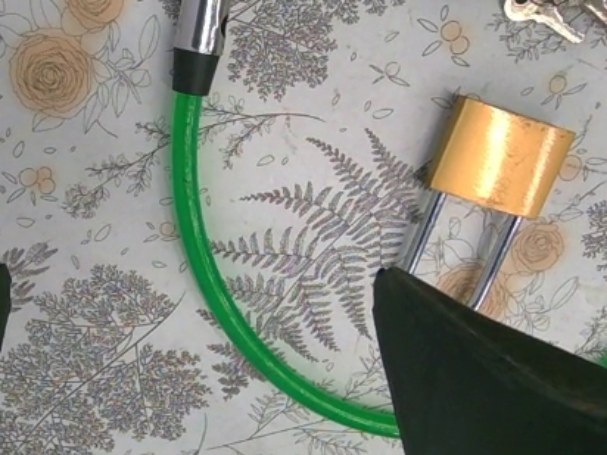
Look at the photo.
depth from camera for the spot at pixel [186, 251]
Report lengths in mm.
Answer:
305mm
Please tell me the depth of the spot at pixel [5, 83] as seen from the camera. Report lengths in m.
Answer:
0.275m
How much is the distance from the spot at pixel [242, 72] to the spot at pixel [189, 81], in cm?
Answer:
3.1cm
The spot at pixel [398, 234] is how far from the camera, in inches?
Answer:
12.9in
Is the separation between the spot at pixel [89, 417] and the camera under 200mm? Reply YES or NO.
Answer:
NO
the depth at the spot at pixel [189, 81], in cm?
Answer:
27.2cm
